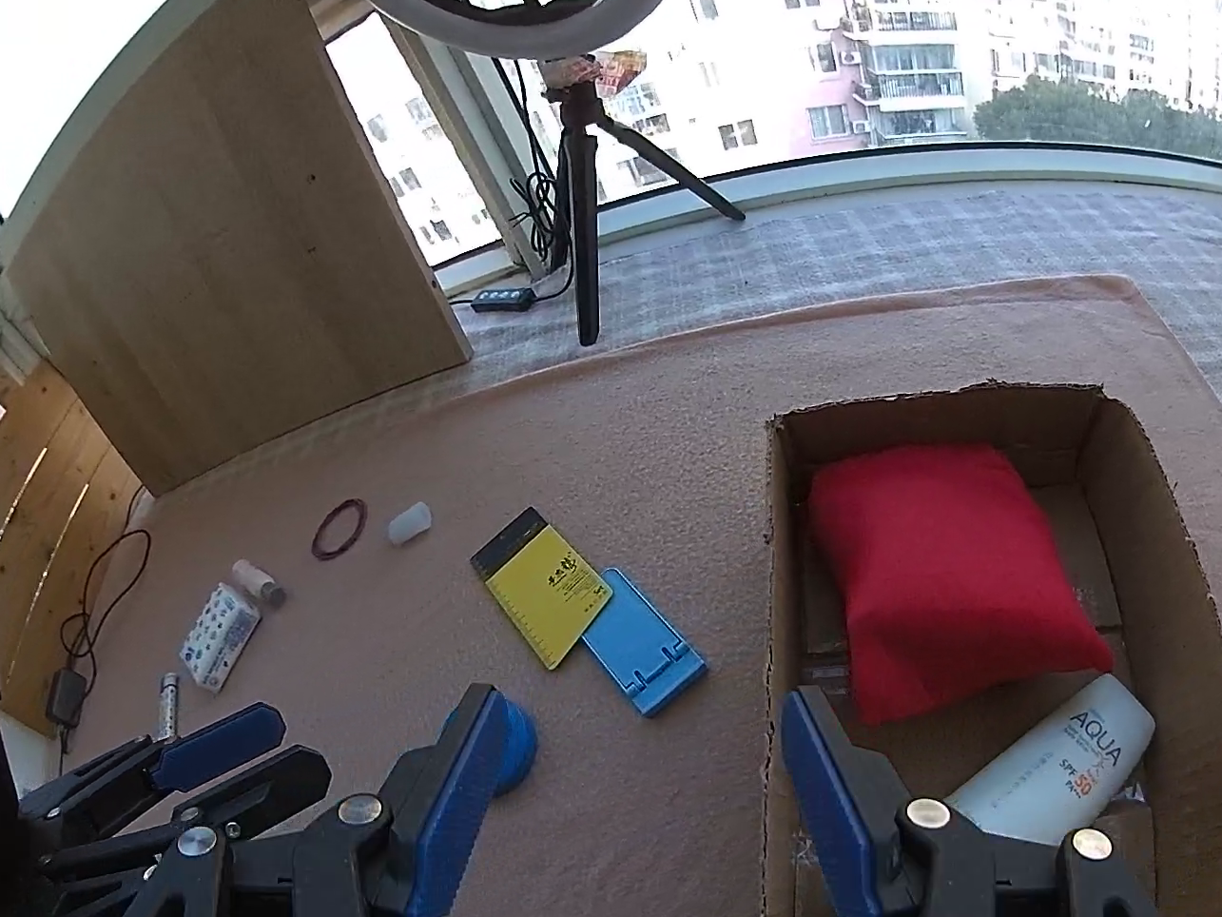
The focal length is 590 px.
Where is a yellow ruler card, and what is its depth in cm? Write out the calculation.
Pixel: (531, 569)
Opposite edges: (509, 616), (578, 553)
Size in pixels = √((578 - 509)² + (616 - 553)²) = 93 px
Physical size ≈ 5.0 cm
Depth = focal length × physical size / size in pixels = 590 × 5.0 / 93 = 31.7 cm
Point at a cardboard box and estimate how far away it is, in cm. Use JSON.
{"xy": [1079, 449], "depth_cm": 22.4}
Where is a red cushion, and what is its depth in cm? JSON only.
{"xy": [937, 543], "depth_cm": 19.8}
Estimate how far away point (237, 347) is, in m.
0.445
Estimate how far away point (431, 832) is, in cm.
7.4
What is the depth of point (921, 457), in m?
0.232
